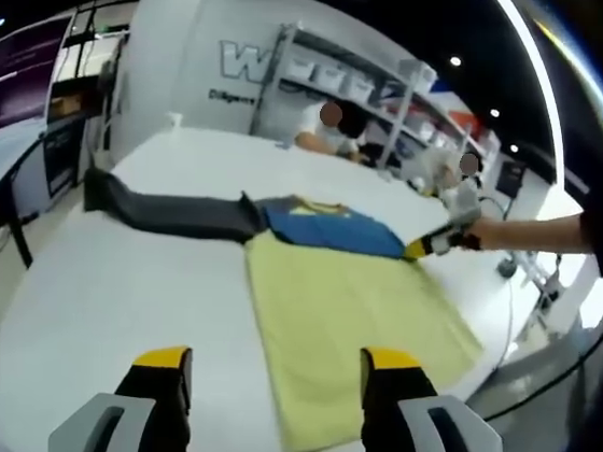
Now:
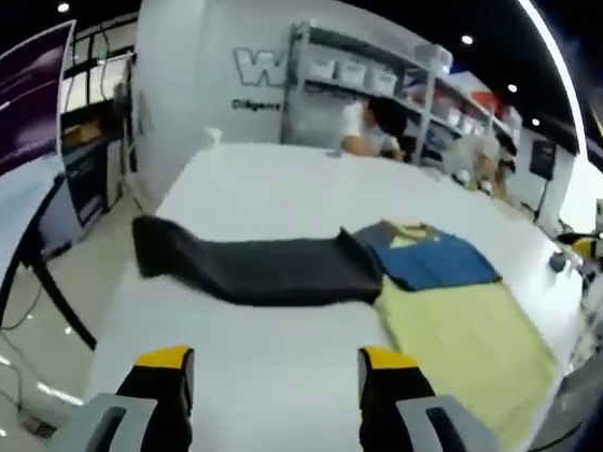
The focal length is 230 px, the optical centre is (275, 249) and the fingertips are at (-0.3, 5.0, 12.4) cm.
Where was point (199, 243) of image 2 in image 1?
[127, 192]
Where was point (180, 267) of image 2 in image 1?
[109, 205]
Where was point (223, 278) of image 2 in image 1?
[136, 214]
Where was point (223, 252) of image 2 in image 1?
[143, 199]
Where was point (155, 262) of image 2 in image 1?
[93, 202]
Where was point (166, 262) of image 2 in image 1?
[100, 202]
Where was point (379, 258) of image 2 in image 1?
[268, 216]
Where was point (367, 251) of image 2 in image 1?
[259, 210]
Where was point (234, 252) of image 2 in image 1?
[151, 200]
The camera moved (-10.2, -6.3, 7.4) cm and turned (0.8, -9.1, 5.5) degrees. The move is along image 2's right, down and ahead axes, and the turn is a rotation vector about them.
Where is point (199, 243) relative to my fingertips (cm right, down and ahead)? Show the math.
Match in image 1: (127, 192)
Lens distortion: too large to triangulate
Depth: about 27.7 cm
Right of the camera: about -9.4 cm
Down from the camera: about -0.8 cm
From the fingertips = (right, down, depth) - fingertips = (-9.4, -0.8, 27.7) - (-0.3, 5.0, 12.4) = (-9.1, -5.8, 15.3) cm
Would the fingertips close on that exact spot? no
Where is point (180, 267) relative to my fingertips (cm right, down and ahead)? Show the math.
Match in image 1: (109, 205)
Lens distortion: too large to triangulate
Depth: about 25.0 cm
Right of the camera: about -11.0 cm
Down from the camera: about 2.0 cm
From the fingertips = (right, down, depth) - fingertips = (-11.0, 2.0, 25.0) - (-0.3, 5.0, 12.4) = (-10.7, -3.0, 12.6) cm
Would the fingertips close on that exact spot? no
